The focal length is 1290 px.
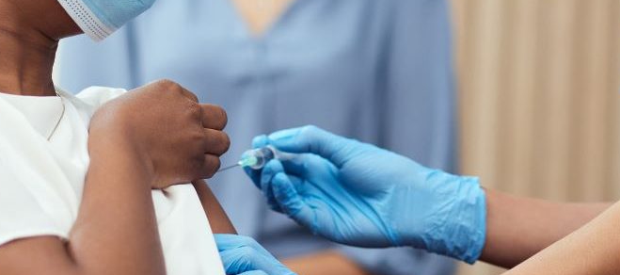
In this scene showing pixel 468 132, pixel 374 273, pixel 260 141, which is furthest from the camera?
pixel 468 132

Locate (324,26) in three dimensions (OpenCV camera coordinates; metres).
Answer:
(0.02, -0.19, 2.21)

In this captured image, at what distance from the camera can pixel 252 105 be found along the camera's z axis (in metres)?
2.13

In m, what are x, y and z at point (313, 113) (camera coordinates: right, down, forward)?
(0.01, -0.04, 2.13)

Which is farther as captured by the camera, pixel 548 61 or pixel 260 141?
pixel 548 61

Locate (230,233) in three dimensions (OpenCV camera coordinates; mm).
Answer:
(-76, 91, 1237)

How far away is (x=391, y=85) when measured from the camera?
2185mm

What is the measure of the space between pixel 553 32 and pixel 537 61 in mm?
90

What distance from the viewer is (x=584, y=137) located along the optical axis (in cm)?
332

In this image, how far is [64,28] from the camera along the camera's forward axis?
1.17 meters

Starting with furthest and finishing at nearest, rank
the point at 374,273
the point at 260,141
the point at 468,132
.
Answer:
the point at 468,132 → the point at 374,273 → the point at 260,141

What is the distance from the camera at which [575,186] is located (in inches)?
130

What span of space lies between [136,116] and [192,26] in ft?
3.71

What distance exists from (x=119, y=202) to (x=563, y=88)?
2454mm

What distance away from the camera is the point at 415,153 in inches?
83.6

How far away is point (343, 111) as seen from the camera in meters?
2.13

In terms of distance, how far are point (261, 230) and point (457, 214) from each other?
630 millimetres

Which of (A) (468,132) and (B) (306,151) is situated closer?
(B) (306,151)

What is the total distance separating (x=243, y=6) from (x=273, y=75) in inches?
6.7

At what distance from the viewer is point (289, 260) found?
201cm

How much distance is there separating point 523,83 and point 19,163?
7.83 feet

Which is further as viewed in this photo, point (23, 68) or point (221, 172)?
point (221, 172)

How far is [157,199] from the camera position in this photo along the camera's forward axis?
3.56ft
